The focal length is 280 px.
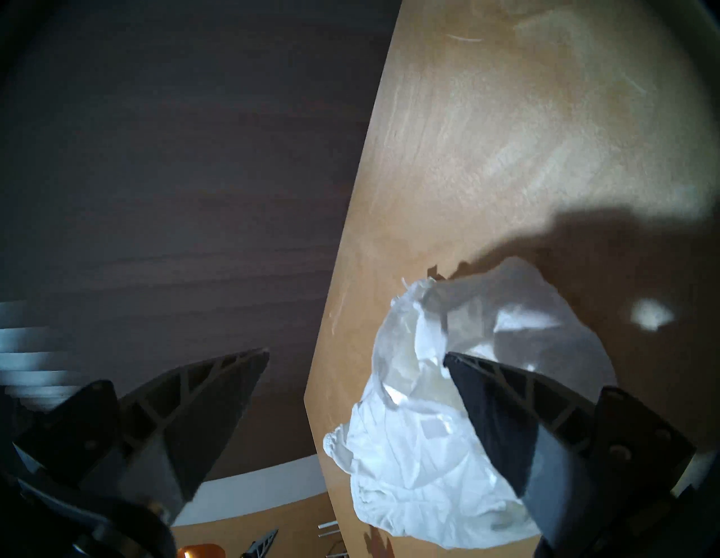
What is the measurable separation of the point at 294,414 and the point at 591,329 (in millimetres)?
2155

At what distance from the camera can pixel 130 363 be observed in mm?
1223

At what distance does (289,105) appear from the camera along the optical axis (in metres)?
0.650

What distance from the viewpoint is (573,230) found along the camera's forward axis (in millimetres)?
95

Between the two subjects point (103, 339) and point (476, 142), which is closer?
point (476, 142)

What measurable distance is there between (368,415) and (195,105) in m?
0.728

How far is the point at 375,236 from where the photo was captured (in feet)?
0.812

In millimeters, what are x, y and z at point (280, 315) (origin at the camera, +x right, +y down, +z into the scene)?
(-368, 193, 1316)

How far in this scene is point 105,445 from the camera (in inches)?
1.67

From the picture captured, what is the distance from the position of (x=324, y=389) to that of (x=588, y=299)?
0.501 metres

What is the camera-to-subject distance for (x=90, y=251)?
72.8cm

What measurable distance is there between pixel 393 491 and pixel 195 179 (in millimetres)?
819

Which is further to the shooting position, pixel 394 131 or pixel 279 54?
pixel 279 54

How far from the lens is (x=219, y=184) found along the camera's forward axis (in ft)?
2.434

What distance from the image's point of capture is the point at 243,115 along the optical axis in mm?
628

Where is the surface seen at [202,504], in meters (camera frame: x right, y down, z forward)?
(-0.745, 1.114, 1.098)

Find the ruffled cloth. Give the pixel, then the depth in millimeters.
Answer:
[428, 449], 181 millimeters

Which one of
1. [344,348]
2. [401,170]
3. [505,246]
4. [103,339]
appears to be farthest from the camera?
[103,339]
